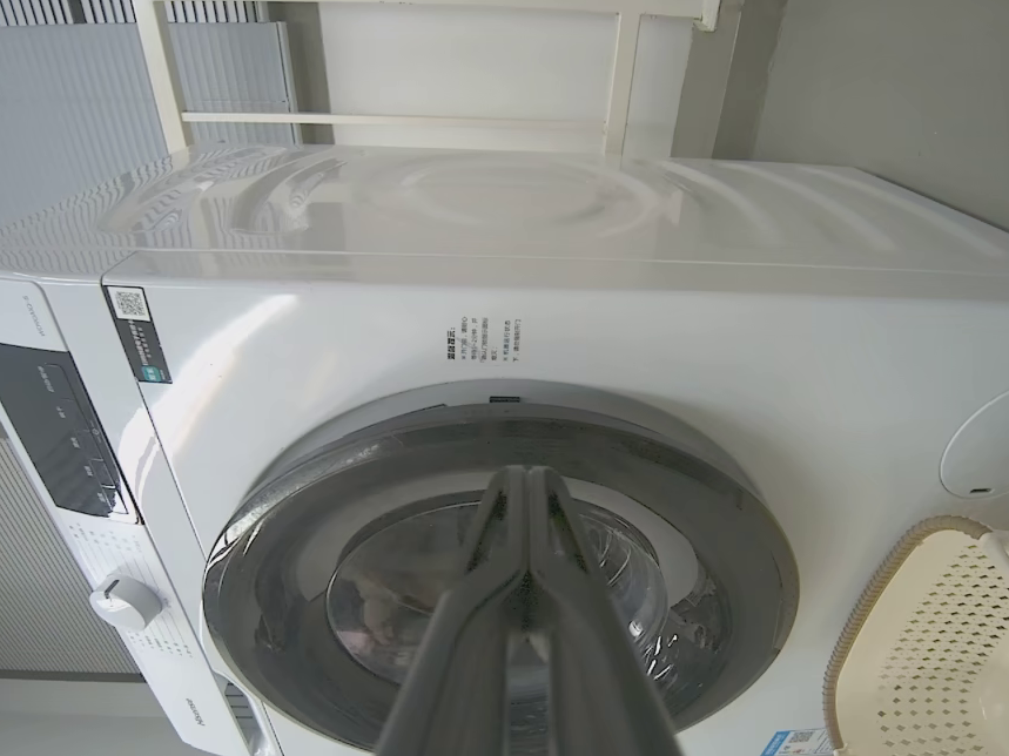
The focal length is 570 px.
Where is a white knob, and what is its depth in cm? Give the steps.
Pixel: (121, 600)
Edge pixels: (103, 581), (147, 625)
Span in pixels = √((147 - 103)² + (625 - 581)²) = 62 px
Physical span ≈ 5.2 cm
Distance = focal length × physical span / span in pixels = 570 × 5.2 / 62 = 47.8 cm
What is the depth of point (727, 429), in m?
0.390
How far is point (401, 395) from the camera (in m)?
0.372
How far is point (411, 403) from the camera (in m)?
0.361
